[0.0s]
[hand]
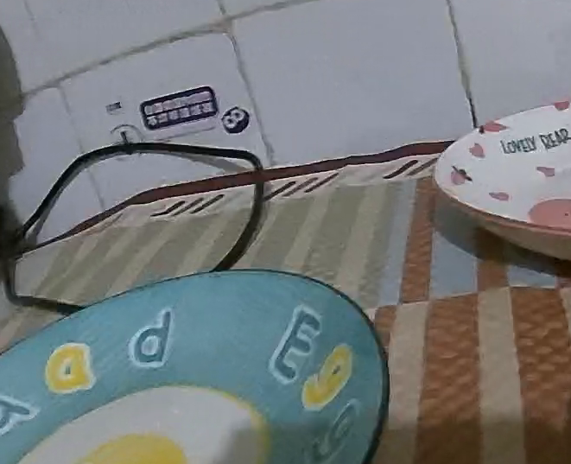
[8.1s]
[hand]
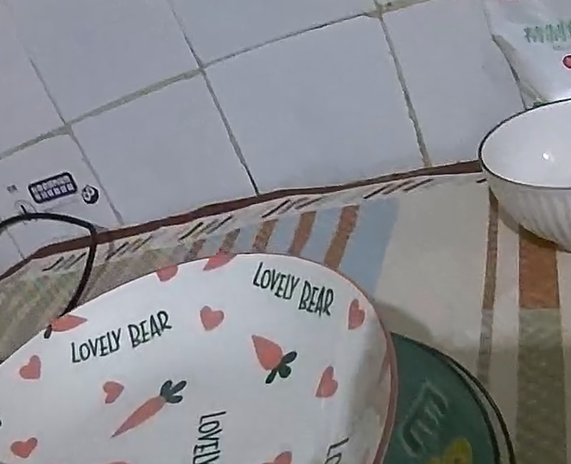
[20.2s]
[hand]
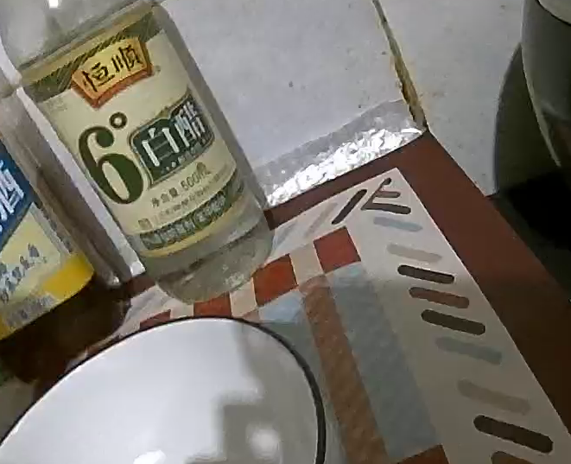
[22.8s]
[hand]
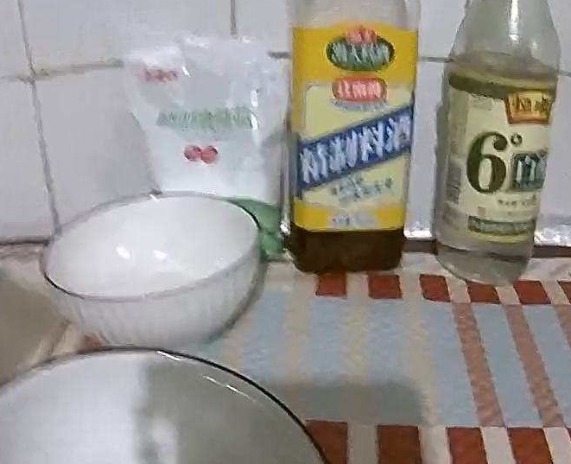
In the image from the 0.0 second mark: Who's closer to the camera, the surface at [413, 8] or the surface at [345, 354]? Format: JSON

{"result": "surface at [345, 354]"}

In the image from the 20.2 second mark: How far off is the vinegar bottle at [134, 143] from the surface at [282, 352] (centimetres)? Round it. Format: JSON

{"result_cm": 15}

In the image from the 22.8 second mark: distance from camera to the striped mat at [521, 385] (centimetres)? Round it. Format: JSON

{"result_cm": 32}

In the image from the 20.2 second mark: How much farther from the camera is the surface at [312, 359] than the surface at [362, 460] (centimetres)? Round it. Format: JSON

{"result_cm": 5}

